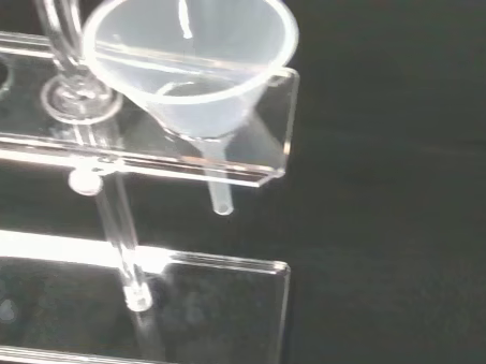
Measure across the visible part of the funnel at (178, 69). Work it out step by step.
True size ≈ 7.8 cm
Opposite edges: (90, 69), (278, 69)
Apparent size = 278 - 90 = 188 px
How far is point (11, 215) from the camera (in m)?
0.493
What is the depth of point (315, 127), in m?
0.589
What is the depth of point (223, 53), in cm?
31.1
